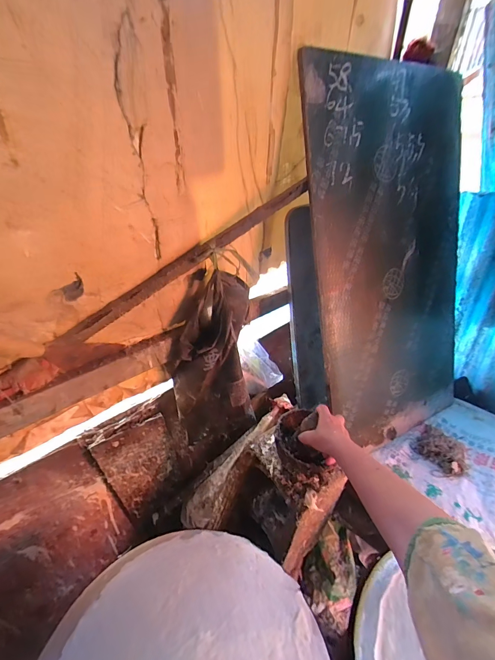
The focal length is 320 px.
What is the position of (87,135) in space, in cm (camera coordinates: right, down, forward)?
(-18.8, -23.0, 37.2)

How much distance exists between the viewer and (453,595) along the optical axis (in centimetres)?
26.2

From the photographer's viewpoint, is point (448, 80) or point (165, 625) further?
point (448, 80)

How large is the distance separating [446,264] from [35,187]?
3.190 ft

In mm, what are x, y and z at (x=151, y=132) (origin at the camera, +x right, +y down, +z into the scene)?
(-132, -271, 434)

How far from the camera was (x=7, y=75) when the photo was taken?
0.982ft

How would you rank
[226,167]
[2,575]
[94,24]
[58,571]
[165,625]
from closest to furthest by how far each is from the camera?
[94,24], [165,625], [226,167], [2,575], [58,571]

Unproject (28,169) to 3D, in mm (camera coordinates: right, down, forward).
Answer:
(-241, -177, 348)

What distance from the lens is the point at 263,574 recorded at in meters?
0.496

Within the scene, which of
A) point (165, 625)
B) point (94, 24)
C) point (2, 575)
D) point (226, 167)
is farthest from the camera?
point (2, 575)

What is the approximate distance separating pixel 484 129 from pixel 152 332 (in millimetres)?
930

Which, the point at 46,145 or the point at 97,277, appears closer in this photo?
the point at 46,145

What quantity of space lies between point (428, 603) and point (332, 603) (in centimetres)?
90.2

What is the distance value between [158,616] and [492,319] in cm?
104.6

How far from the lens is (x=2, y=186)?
0.341 meters

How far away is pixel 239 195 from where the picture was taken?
604 millimetres

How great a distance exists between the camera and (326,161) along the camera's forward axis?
636 millimetres

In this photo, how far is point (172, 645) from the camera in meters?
0.418

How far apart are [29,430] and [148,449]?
0.823 feet

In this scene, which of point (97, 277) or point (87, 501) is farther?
point (87, 501)

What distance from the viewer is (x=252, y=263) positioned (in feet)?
2.420

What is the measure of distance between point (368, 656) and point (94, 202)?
70.9cm

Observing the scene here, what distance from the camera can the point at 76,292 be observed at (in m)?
0.470
